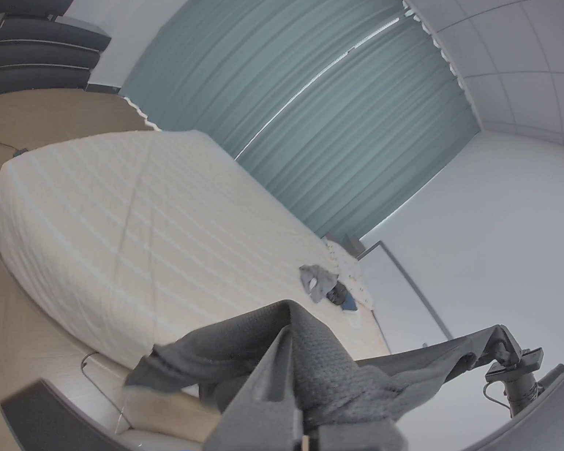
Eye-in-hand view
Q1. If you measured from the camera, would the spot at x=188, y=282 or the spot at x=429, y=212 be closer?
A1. the spot at x=188, y=282

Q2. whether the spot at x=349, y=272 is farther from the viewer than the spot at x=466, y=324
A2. yes

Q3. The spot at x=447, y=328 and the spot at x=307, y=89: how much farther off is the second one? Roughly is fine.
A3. roughly 696mm

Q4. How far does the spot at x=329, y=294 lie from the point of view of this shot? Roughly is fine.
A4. roughly 1034mm

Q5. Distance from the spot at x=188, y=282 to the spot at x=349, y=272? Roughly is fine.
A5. roughly 1258mm

